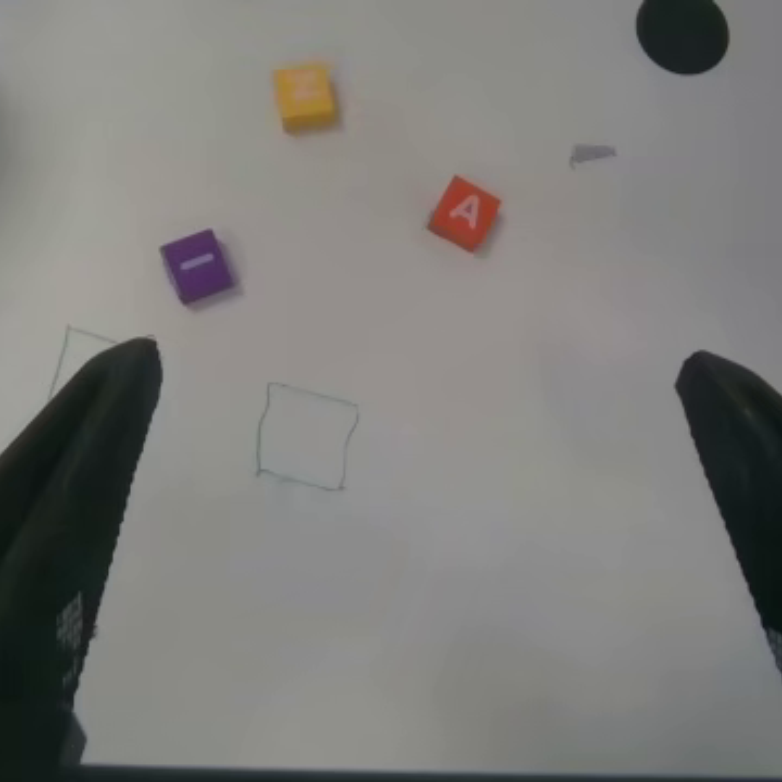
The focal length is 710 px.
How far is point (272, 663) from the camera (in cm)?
35.9
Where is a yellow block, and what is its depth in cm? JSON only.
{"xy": [305, 90], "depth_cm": 38.5}
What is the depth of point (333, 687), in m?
0.359
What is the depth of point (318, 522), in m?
0.370
